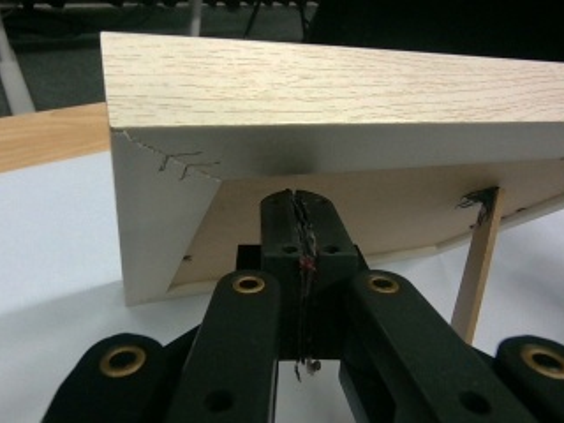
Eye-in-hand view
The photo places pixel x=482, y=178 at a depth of seven inches.
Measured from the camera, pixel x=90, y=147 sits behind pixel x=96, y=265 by four inches.
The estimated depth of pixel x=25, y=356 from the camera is eight inches.
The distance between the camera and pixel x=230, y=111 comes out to three inches.
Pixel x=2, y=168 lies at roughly twelve inches from the camera.
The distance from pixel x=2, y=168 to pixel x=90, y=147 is three inches.
